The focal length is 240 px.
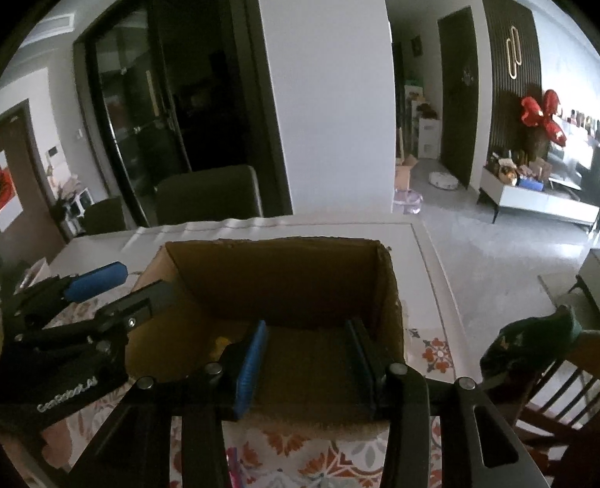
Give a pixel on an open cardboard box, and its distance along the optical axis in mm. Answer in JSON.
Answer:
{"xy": [287, 283], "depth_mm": 237}

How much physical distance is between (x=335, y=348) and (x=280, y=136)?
112.8 cm

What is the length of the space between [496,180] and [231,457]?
2.241 meters

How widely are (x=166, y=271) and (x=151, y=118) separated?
1.584 metres

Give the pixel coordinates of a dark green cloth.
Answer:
[534,341]

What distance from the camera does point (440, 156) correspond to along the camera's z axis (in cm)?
269.1

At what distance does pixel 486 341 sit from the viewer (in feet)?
2.838

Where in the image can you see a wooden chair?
(553, 399)

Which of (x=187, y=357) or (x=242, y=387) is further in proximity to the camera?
(x=187, y=357)

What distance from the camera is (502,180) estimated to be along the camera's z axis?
52.86 inches

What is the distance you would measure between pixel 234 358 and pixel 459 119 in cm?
303.7

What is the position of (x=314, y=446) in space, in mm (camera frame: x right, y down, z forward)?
(14, 207, 180)

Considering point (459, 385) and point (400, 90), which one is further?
point (400, 90)

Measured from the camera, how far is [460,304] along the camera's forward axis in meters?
1.073

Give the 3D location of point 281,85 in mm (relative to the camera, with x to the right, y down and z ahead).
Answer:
(-95, -773, 975)

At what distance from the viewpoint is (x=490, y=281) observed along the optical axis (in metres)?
1.138

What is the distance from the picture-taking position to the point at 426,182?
2.271 meters

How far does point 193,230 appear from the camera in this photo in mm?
565

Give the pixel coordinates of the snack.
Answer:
[221, 345]

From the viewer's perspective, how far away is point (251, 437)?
0.634 feet

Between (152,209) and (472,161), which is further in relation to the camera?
(472,161)
